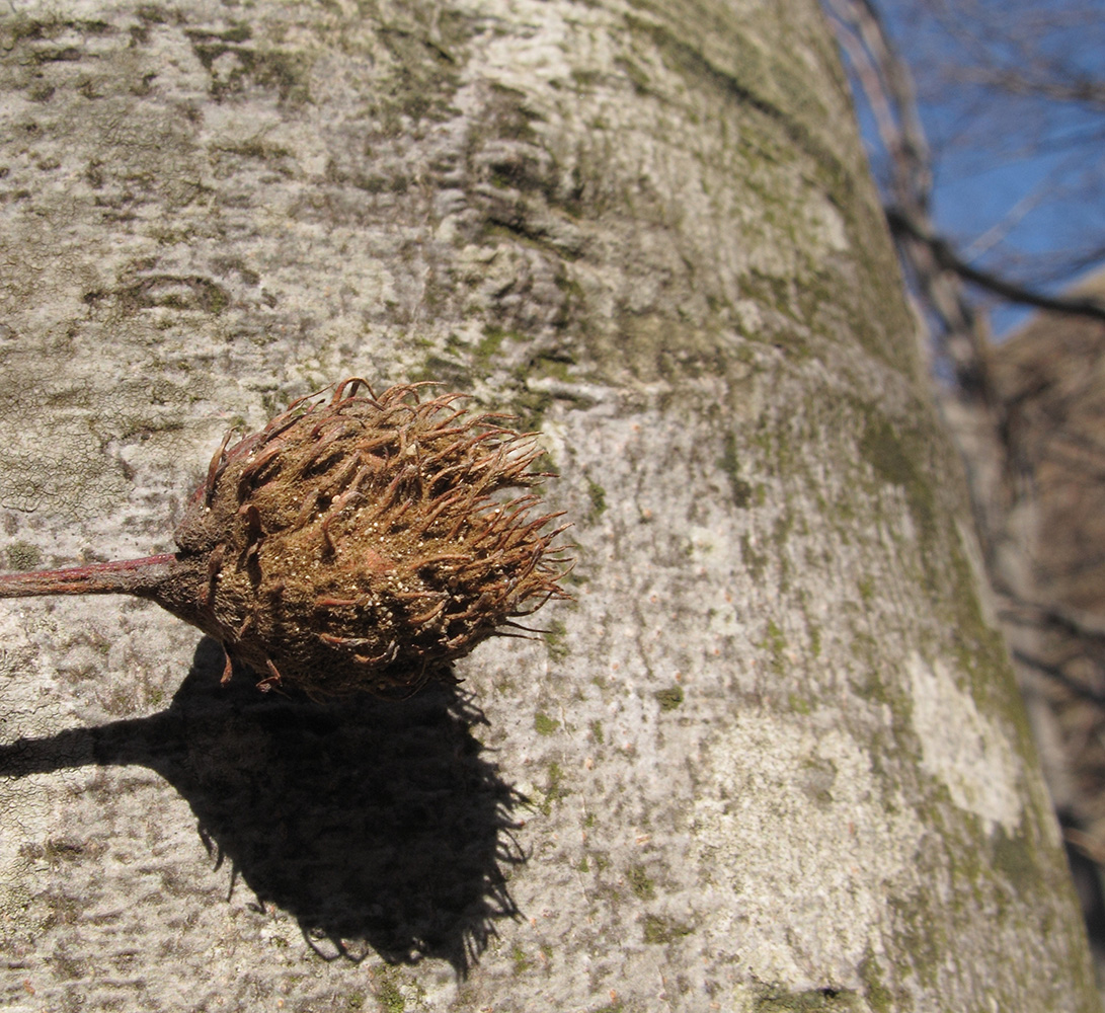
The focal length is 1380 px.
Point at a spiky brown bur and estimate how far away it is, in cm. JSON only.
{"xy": [365, 540], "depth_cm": 8.4}
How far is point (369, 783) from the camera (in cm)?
9.1
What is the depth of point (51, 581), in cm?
8.6
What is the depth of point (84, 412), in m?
0.09
